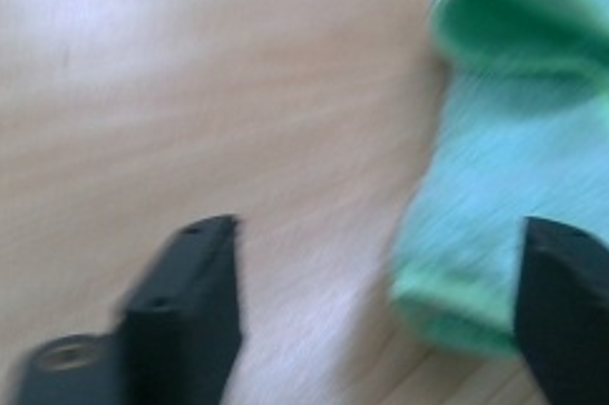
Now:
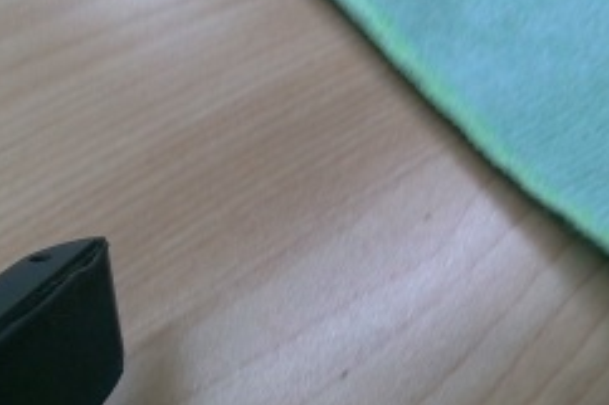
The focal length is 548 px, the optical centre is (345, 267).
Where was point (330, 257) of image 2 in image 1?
[274, 373]
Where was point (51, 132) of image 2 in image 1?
[25, 238]
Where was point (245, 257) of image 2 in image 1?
hidden
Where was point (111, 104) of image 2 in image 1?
[84, 217]
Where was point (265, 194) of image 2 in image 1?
hidden
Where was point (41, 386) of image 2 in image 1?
on the gripper
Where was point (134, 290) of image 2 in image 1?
hidden
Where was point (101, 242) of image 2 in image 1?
on the gripper
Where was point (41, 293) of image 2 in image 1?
on the gripper
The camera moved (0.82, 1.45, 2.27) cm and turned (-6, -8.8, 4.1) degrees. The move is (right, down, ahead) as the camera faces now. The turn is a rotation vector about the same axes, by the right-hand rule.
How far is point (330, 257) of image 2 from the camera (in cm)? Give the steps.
Same point in image 1: (274, 373)
Lens distortion: small
Without the rotation = (274, 373) rotated by (6, 8.8, -4.1) degrees = (365, 316)
Disparity in y = 316 - 257 = 59 px
Pixels from centre = 316 - 267 = 49 px
Depth = (focal length × move down - pixels from centre × move ahead) / disparity = (548 × 1.45 - 49 × 2.27) / 59 = (794.6 - 111.23) / 59 = 683.37 / 59 = 11.6 cm
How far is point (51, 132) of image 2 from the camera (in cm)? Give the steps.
Same point in image 1: (25, 238)
Lens distortion: small
Without the rotation = (25, 238) rotated by (6, 8.8, -4.1) degrees = (124, 203)
Disparity in x = 124 - 51 = 73 px
Pixels from centre = 124 - 345 = -221 px
Depth = (focal length × move right - pixels from centre × move ahead) / disparity = (548 × 0.82 - (-221) × 2.27) / 73 = (449.36 - (-501.67)) / 73 = 951.03 / 73 = 13.0 cm
